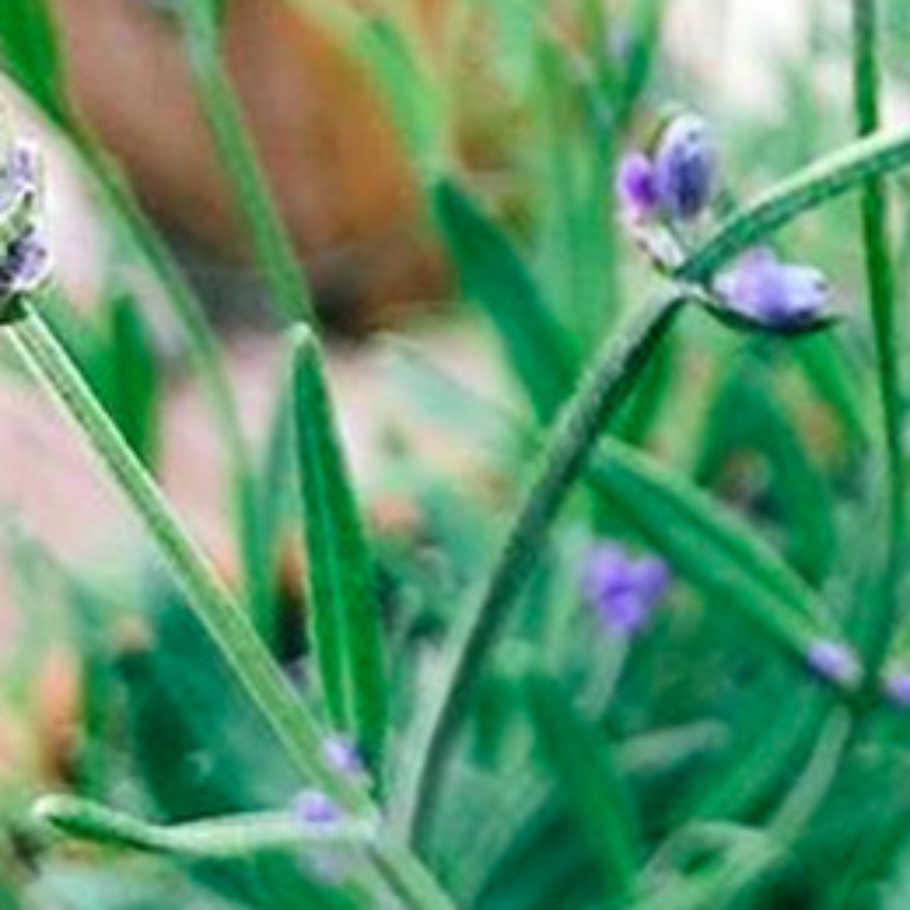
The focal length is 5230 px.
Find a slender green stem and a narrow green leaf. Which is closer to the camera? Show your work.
Slender green stem: pixel (750, 232), depth ≈ 41.0 cm
Narrow green leaf: pixel (337, 561), depth ≈ 47.5 cm
Compare the depths: 41.0 < 47.5
Answer: slender green stem
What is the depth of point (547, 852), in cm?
57.8
